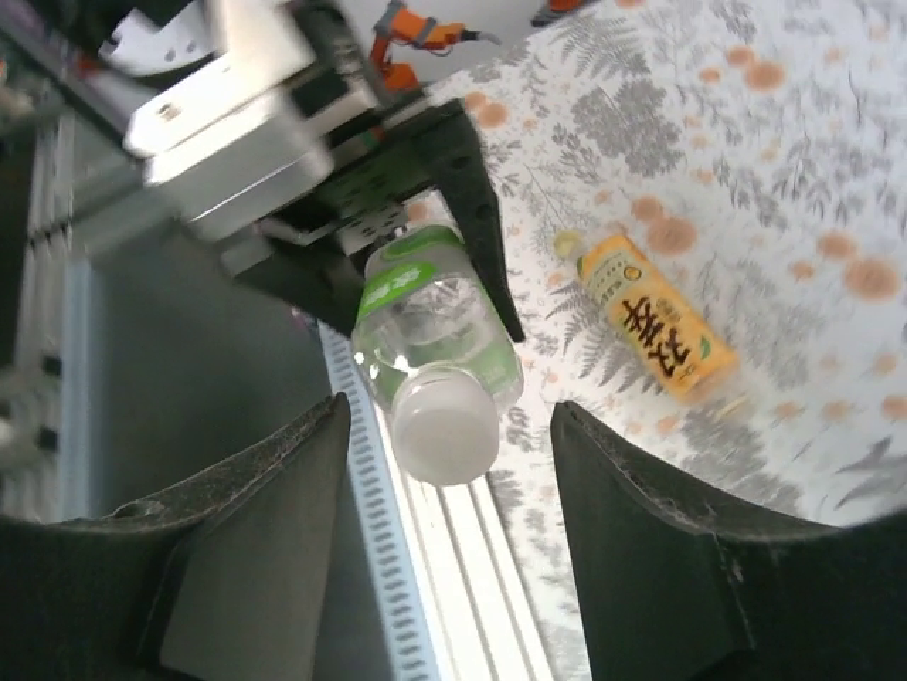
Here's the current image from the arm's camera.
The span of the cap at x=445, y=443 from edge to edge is 32 millimeters.
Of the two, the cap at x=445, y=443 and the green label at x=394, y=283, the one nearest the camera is the cap.
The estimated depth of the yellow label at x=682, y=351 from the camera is 451 millimeters.
